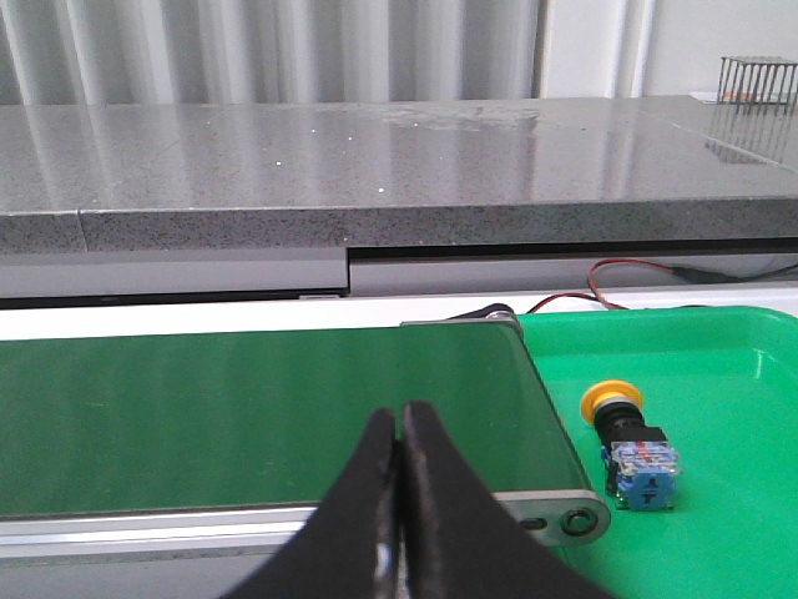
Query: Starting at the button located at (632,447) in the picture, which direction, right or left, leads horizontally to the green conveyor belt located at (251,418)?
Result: left
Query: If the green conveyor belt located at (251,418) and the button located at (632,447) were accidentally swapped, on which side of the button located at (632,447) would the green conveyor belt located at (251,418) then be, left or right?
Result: right
